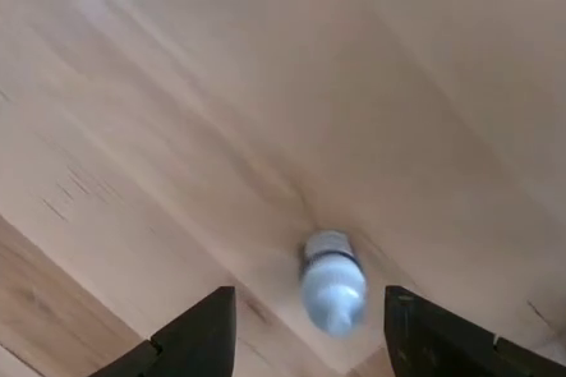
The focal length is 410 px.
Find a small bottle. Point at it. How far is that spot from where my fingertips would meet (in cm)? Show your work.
Where the fingertips would meet: pixel (314, 302), depth ≈ 10.9 cm
Small bottle: pixel (335, 286), depth ≈ 10.7 cm
Forward = object depth - fingertip depth = 10.7 - 10.9 = -0.2 cm
Right of the fingertips ≈ 0.5 cm
Down from the fingertips ≈ -0.4 cm
Distance = √(forward² + right² + down²) = √((-0.2)² + 0.5² + (-0.4)²) = 0.7 cm
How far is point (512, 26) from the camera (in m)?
0.122
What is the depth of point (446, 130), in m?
0.131
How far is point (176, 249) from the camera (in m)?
0.147
